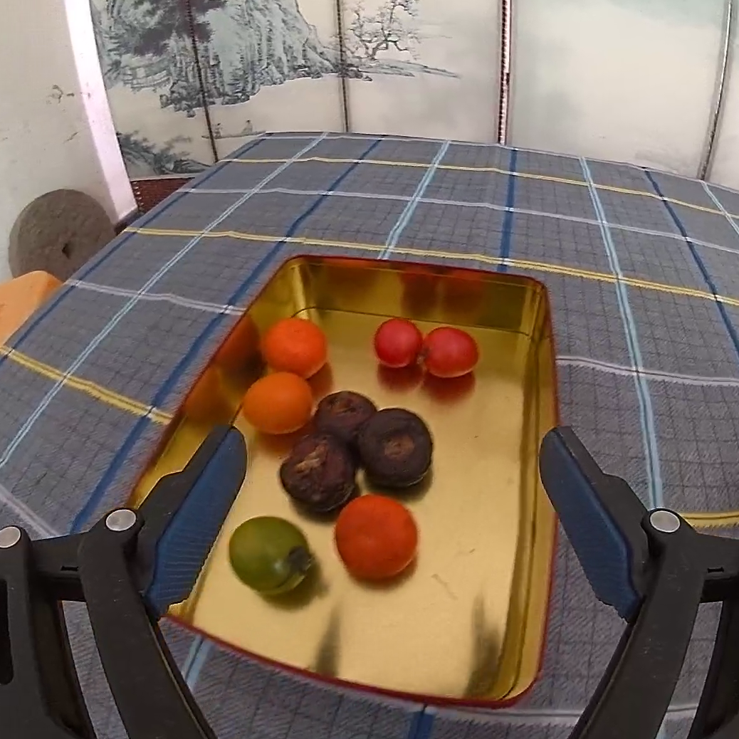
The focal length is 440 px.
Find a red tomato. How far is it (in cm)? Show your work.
Location: (398, 340)
Endpoints: (388, 366), (406, 319)
Size in the image = √((406 − 388)² + (366 − 319)²) = 50 px
Physical size ≈ 3.0 cm
Depth = focal length × physical size / size in the image = 440 × 3.0 / 50 = 26.4 cm
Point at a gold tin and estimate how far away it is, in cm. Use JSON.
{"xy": [453, 630], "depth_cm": 15.4}
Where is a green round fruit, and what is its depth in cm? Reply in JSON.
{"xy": [272, 559], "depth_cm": 15.5}
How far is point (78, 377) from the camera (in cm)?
27.8
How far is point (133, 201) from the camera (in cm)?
158.0
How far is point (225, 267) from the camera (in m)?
0.385
